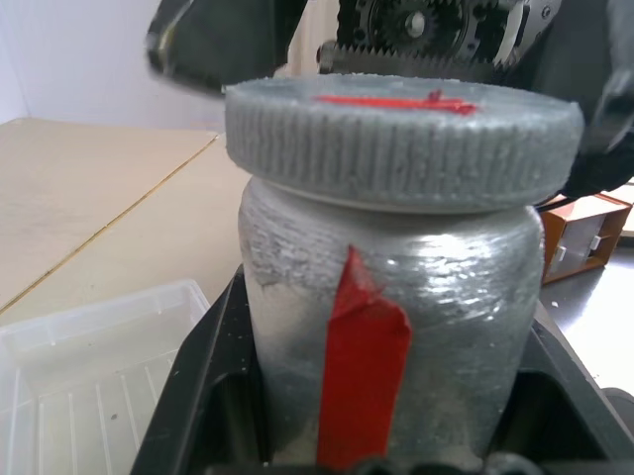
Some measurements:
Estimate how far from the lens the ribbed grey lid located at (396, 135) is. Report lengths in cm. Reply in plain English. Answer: Close to 4.9 centimetres.
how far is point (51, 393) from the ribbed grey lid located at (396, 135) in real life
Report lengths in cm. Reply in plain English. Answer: 24.4 centimetres or so.
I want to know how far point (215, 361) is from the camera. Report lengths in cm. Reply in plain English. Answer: The camera is 6.1 centimetres from point (215, 361).
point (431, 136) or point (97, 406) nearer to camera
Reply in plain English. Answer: That's point (431, 136).
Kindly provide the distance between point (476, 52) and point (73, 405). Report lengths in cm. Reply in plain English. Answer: Straight line: 24.5 centimetres.
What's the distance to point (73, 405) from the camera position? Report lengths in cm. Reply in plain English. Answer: 20.6 centimetres.
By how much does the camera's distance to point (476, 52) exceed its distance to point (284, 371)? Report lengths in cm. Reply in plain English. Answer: 5.2 centimetres, approximately.
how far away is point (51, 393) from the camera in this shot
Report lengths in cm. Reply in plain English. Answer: Somewhere near 21.0 centimetres.
